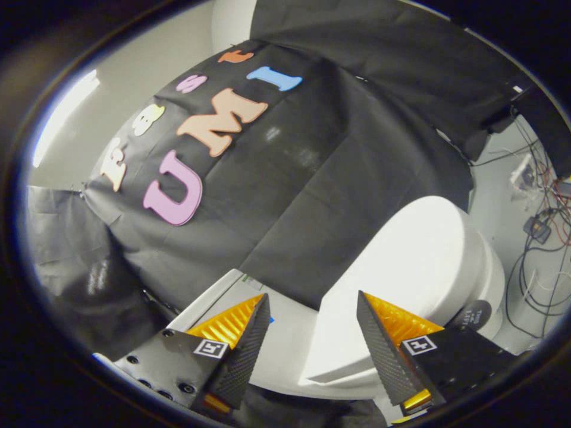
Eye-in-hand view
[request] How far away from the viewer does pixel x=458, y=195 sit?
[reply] Pixel x=458, y=195 sits about 58.3 cm away.
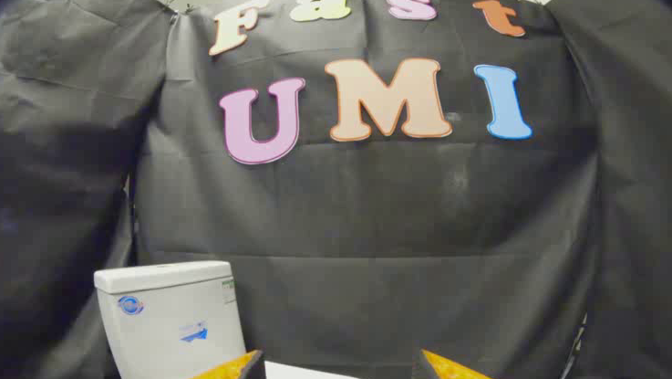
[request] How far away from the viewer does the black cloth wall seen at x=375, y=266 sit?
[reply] The black cloth wall seen at x=375, y=266 sits about 77.9 cm away.
